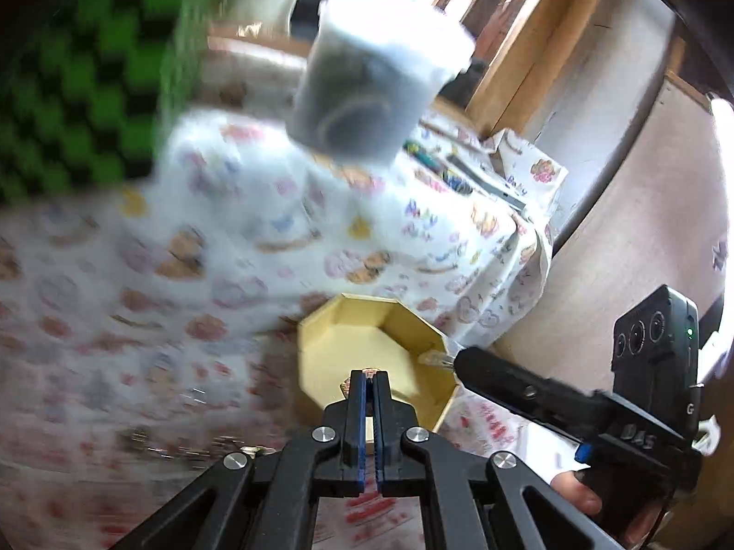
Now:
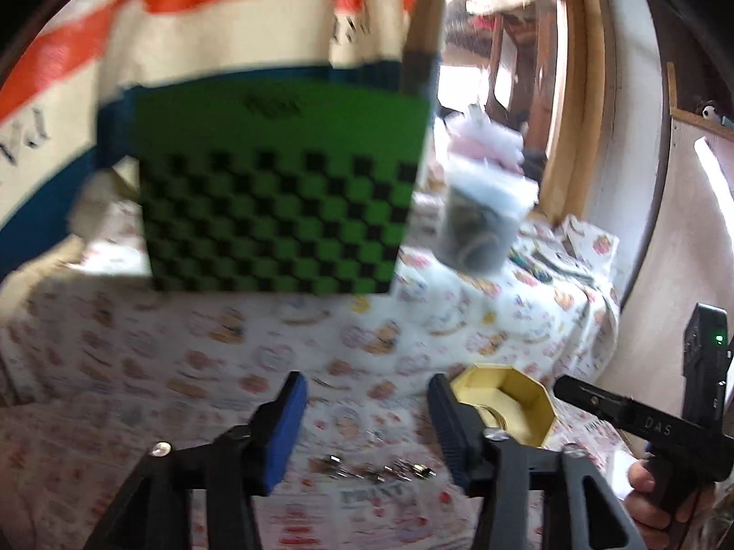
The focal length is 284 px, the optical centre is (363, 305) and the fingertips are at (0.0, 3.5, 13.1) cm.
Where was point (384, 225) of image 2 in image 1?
[128, 55]
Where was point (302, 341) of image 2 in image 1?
[79, 267]
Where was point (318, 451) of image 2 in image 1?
[124, 420]
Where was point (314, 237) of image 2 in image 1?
[32, 105]
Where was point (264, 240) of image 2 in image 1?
out of view
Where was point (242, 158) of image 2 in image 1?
out of view
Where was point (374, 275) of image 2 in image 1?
[118, 148]
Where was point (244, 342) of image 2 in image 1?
[24, 276]
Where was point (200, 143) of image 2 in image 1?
out of view
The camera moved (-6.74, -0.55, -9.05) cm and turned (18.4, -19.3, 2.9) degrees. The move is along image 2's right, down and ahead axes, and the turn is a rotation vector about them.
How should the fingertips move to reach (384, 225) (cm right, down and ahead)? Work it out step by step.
Same point in image 1: (128, 55)
Lens distortion: too large to triangulate
Estimated depth ≈ 16.7 cm
Right of the camera ≈ 1.2 cm
Down from the camera ≈ -4.9 cm
Offset = (right, down, depth) − fingertips = (1.2, -4.9, 16.7) − (0.0, 3.5, 13.1) = (1.2, -8.4, 3.6) cm
Would closing now pinch that exact spot? no
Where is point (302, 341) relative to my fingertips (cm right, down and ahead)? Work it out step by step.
Same point in image 1: (79, 267)
Lens distortion: too large to triangulate
Estimated depth ≈ 23.3 cm
Right of the camera = (x − centre x) × depth ÷ focal length = (302 − 363) × 23.3 ÷ 284 = -5.0 cm
Down from the camera = (y − centre y) × depth ÷ focal length = (341 − 305) × 23.3 ÷ 284 = 3.0 cm
Offset = (right, down, depth) − fingertips = (-5.0, 3.0, 23.3) − (0.0, 3.5, 13.1) = (-5.0, -0.5, 10.2) cm
Would closing now pinch that exact spot? no
